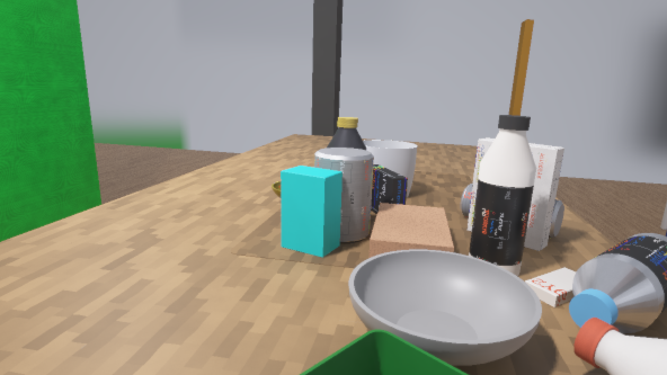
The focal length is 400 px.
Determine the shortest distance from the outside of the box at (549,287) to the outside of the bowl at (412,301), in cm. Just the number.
6.2

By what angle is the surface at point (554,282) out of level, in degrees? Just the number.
0

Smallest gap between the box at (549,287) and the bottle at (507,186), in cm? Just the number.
2.4

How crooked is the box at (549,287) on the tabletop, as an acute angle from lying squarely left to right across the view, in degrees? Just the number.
29

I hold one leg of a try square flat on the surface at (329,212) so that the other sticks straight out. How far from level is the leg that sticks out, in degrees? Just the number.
0

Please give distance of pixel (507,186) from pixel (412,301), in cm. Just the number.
15.0

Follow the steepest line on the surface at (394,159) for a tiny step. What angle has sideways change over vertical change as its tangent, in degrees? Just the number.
1

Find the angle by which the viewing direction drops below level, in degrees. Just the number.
14

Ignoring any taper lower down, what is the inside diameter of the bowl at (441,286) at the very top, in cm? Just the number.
13.6

